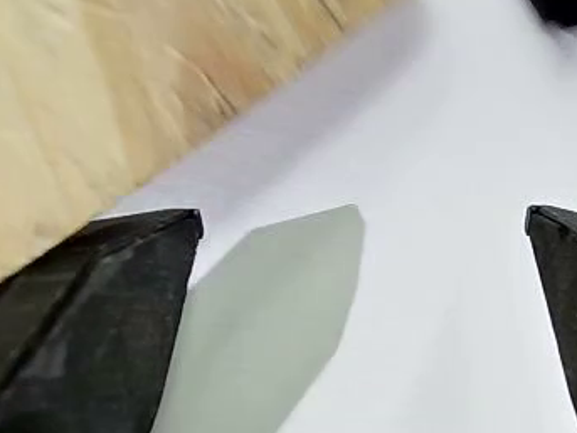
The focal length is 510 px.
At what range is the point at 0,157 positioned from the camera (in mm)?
71

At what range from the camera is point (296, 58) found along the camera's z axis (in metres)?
0.10

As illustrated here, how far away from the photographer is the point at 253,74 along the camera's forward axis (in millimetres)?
90

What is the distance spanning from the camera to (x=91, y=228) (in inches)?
3.15

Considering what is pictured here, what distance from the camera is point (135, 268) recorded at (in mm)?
76

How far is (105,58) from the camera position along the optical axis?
0.08 meters

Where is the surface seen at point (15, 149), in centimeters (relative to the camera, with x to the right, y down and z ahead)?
(-3.6, -0.9, 7.2)

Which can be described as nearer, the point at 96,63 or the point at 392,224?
the point at 96,63

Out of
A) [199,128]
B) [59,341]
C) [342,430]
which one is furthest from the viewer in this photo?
[342,430]

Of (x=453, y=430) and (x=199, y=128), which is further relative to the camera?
(x=453, y=430)

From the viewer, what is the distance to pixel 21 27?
7.4 cm

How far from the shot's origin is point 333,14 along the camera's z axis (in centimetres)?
10.1

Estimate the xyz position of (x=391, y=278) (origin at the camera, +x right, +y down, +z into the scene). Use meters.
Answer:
(0.025, 0.015, 0.125)

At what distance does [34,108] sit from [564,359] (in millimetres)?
91

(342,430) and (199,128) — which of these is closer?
(199,128)

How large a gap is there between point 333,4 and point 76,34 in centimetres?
4.9

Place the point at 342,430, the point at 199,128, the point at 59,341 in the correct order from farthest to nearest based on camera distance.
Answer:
the point at 342,430 > the point at 199,128 > the point at 59,341

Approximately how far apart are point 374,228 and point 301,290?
2.5cm

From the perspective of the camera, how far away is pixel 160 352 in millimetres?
86

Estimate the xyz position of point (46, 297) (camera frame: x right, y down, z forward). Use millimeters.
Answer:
(-29, 10, 66)

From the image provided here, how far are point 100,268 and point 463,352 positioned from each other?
0.10m

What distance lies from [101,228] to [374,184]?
0.07 m

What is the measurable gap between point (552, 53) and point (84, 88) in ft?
0.53
